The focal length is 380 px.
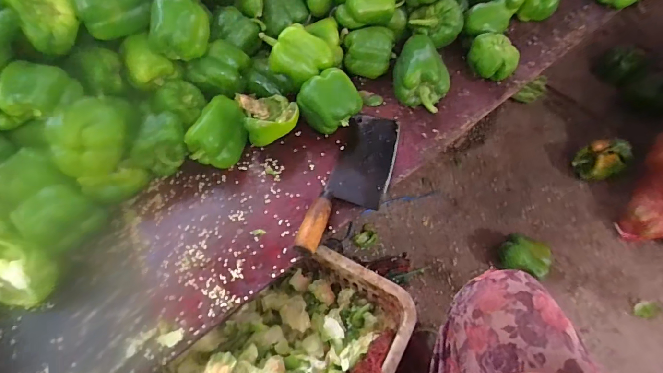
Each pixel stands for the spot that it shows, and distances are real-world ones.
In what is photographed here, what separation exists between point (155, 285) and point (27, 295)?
16.8 centimetres

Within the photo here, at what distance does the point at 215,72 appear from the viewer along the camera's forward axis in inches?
25.24

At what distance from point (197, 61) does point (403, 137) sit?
366 millimetres

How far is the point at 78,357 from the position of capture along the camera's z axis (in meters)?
0.48

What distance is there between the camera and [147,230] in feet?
1.86

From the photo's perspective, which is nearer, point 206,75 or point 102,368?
point 102,368

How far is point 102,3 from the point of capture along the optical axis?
56.6 cm

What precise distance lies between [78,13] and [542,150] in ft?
3.49

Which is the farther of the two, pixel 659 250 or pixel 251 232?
pixel 659 250

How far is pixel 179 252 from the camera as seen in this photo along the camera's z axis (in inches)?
21.59

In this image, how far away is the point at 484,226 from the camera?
90.7cm

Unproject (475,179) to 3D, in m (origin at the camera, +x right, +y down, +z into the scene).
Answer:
(0.366, -0.019, 0.973)

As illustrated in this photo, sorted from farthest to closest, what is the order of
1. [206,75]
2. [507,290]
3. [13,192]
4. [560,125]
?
[560,125] > [206,75] > [13,192] > [507,290]

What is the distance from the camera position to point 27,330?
50.9 cm

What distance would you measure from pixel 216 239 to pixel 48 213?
22.6cm

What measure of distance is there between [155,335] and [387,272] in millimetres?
493

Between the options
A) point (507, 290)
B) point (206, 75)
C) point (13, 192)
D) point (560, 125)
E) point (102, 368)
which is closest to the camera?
point (507, 290)

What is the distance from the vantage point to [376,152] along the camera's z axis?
61.5 centimetres

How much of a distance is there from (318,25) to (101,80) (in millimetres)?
368

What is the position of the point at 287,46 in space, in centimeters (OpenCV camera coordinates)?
(-7.0, -22.0, 60.2)

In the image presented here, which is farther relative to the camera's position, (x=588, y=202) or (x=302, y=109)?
(x=588, y=202)

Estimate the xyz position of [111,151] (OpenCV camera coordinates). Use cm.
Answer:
(-31.2, -4.9, 54.0)

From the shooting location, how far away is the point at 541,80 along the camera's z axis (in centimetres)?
111.8
